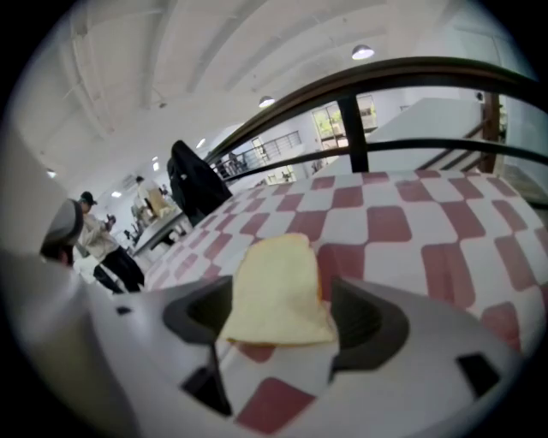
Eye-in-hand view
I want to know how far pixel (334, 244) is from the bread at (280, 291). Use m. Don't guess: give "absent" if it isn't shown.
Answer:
My estimate is 0.11 meters.
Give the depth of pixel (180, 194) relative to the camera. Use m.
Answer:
The depth is 0.67 meters.
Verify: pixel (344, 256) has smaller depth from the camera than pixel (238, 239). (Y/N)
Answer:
Y
